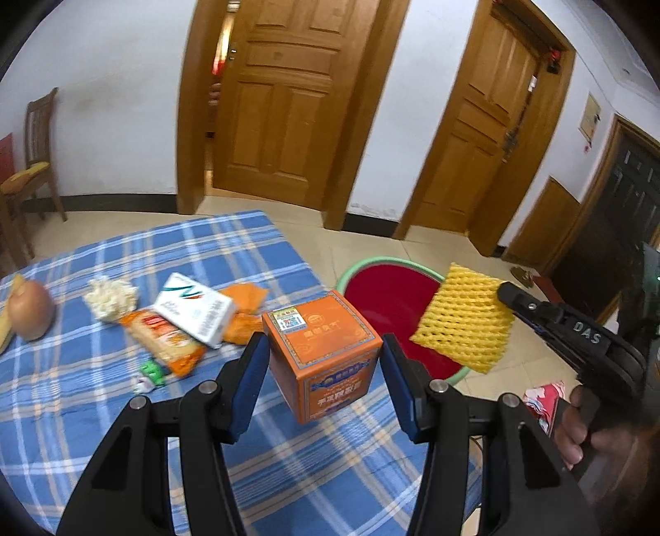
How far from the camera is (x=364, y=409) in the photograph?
22.1 centimetres

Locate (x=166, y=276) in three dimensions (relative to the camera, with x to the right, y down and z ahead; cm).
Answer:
(-20.8, 0.4, 28.1)

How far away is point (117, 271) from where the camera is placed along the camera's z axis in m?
0.259

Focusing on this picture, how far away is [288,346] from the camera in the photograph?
0.345 feet

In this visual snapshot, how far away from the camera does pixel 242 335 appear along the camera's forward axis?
9.13 inches

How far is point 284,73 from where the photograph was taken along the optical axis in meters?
1.085

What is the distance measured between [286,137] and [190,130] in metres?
0.578

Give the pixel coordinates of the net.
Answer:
(463, 325)

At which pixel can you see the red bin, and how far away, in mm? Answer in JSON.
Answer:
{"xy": [392, 305], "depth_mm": 500}

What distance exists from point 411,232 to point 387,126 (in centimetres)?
83.3

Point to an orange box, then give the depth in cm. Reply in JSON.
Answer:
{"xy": [324, 352], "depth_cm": 10.4}

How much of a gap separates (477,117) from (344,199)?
1.146m

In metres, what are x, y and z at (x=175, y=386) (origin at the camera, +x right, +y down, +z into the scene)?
(-0.141, 0.106, 0.187)

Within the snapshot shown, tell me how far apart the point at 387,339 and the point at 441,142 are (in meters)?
1.448

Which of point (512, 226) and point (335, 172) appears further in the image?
point (512, 226)

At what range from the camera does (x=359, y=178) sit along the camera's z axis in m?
1.310

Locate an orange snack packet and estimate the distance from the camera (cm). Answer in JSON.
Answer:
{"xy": [164, 342], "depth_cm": 18.7}

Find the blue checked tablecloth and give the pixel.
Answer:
(83,391)

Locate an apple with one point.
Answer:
(30, 309)

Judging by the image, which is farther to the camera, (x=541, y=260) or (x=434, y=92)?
(x=541, y=260)

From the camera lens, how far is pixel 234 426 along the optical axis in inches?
2.62

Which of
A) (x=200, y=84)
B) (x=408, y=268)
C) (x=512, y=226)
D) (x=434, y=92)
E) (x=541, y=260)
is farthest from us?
(x=541, y=260)

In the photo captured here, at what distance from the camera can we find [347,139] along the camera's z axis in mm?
1195
